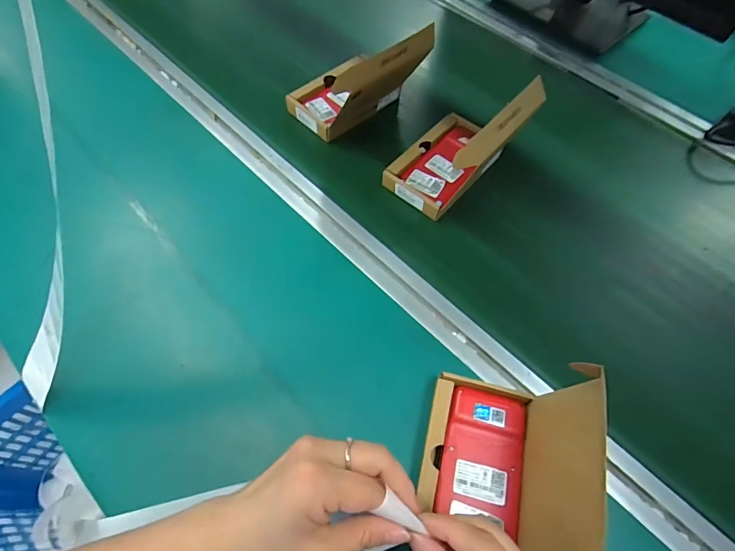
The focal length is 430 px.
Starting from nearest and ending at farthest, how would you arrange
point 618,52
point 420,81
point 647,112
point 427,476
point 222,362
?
point 427,476 < point 222,362 < point 647,112 < point 618,52 < point 420,81

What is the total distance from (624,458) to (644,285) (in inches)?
9.17

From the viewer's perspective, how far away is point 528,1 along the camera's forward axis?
2.204 ft

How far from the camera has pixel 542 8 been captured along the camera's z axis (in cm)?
67.8

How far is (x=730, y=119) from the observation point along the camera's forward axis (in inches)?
21.47

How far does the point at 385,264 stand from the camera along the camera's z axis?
0.457 meters

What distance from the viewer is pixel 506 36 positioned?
26.38 inches

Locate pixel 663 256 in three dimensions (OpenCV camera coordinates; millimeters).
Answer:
(348, -23, 515)

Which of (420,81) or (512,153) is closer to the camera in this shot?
(512,153)

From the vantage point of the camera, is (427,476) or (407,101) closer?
(427,476)

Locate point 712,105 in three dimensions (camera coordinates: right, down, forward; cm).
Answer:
(45.9, -22.7, 58.6)

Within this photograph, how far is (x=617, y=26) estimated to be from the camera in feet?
2.149

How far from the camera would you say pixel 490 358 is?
40.9 centimetres

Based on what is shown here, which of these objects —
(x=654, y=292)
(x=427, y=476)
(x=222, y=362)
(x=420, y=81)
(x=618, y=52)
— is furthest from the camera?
(x=420, y=81)

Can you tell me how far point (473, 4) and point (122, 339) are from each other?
27.81 inches

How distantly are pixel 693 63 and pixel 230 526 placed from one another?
2.619 ft

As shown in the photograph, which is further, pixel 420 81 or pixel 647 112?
pixel 420 81

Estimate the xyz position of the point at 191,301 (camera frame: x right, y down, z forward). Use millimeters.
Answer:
(-187, 28, 445)

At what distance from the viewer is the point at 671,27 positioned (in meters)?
0.643

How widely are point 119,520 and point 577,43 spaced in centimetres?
82.1

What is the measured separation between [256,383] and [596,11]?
2.452 ft

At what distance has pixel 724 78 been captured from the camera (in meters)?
0.597

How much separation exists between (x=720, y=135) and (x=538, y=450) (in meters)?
0.485
